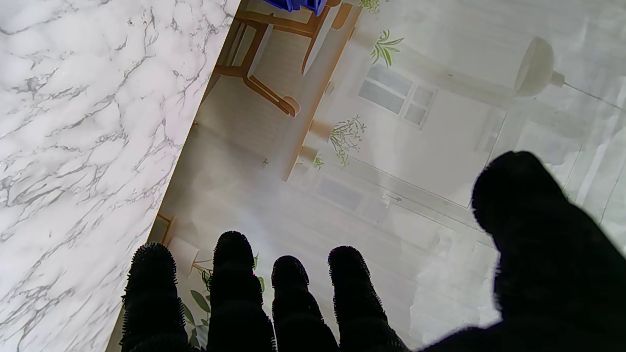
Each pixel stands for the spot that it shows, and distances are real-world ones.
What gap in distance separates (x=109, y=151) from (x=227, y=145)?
33.0 cm

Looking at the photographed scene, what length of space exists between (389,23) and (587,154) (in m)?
0.49

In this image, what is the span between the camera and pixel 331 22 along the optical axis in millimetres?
605

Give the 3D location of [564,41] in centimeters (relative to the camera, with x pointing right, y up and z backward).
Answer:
(53.0, 28.3, -59.8)

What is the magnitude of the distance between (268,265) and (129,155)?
0.35 m

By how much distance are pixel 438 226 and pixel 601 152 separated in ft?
1.21

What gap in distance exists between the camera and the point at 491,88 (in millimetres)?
595

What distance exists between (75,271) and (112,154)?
0.533 ft

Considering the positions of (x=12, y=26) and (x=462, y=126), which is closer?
(x=12, y=26)

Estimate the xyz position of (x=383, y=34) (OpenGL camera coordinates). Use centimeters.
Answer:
(15.0, 30.1, -60.0)

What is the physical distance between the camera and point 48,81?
20.1 centimetres

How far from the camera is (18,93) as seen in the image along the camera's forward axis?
0.601 ft

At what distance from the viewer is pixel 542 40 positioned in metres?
0.60

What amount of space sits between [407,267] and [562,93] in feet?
1.58

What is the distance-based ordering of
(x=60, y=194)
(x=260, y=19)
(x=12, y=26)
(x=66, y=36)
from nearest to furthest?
1. (x=12, y=26)
2. (x=66, y=36)
3. (x=60, y=194)
4. (x=260, y=19)

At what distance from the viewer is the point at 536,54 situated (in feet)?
1.96

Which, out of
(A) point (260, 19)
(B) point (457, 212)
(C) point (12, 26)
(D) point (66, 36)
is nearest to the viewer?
(C) point (12, 26)

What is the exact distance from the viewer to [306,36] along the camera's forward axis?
0.61m

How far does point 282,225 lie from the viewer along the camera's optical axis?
0.61m

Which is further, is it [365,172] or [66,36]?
[365,172]

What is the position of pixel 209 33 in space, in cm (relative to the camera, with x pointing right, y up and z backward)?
(-14.8, 20.5, -39.8)

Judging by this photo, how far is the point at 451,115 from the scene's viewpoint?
0.59 m

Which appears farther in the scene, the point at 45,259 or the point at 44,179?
the point at 45,259
